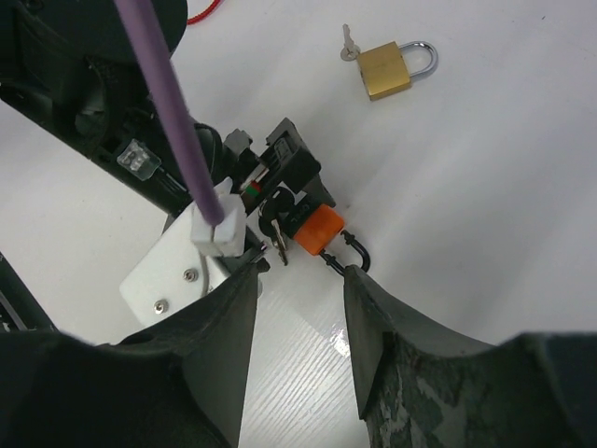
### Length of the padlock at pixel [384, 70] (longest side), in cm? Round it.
8 centimetres

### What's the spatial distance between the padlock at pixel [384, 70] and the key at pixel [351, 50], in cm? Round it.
5 centimetres

